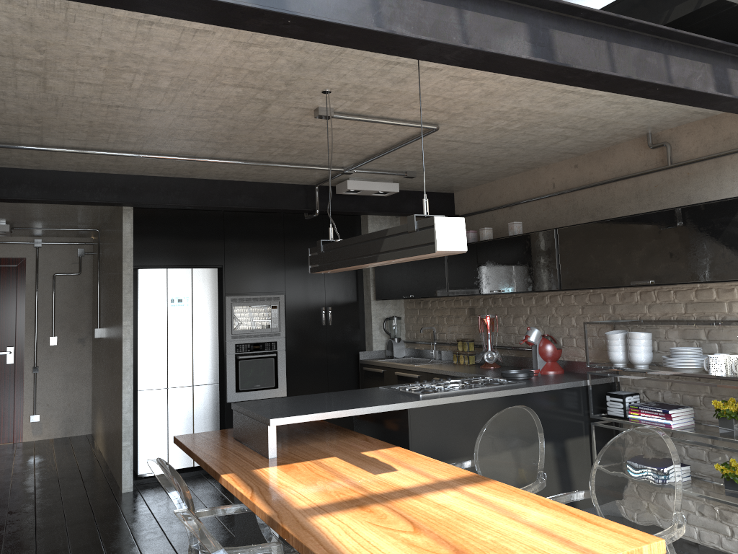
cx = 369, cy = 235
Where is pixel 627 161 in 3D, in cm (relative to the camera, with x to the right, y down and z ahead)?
(171, -49, 423)

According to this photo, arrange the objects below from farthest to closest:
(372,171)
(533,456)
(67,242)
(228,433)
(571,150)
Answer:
(67,242) → (372,171) → (571,150) → (228,433) → (533,456)

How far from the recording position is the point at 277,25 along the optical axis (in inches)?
70.7

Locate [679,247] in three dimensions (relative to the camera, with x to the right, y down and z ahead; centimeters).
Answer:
(168, 6, 345)

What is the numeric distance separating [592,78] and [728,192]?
70.7 inches

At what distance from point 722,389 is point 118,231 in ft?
16.1

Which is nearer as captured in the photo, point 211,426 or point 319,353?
point 211,426

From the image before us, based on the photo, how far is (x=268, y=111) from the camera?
3288 mm

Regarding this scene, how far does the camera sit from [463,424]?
3.67 metres

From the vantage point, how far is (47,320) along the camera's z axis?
7.93 m

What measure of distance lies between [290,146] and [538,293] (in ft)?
7.51

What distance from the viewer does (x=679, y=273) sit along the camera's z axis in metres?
3.45

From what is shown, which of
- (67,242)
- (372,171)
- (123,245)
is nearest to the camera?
(372,171)

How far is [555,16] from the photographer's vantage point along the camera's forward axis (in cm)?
230

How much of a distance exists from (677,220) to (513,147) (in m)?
1.19

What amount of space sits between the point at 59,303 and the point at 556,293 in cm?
621

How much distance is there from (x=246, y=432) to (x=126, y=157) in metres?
1.93

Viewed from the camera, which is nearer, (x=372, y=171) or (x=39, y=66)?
(x=39, y=66)

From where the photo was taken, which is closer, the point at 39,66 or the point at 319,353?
the point at 39,66

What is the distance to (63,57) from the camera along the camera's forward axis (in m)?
2.50

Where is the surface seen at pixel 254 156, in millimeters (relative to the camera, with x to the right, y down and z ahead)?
(-762, -524, 4253)

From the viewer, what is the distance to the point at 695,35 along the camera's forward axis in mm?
2563

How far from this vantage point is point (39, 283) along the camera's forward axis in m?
7.94
